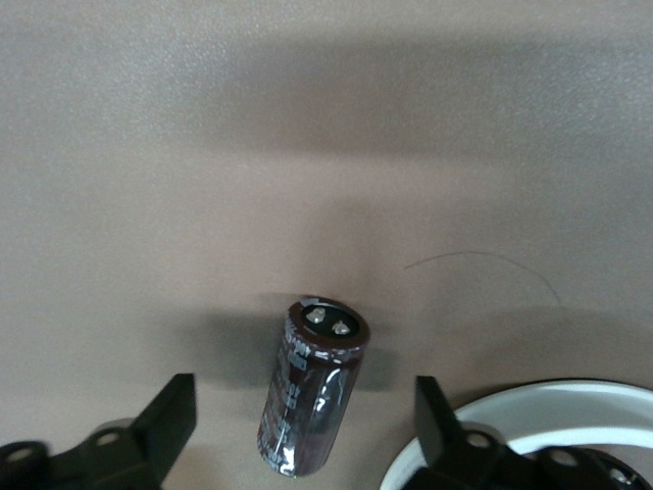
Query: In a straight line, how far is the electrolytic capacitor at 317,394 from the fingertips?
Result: 3.5 cm.
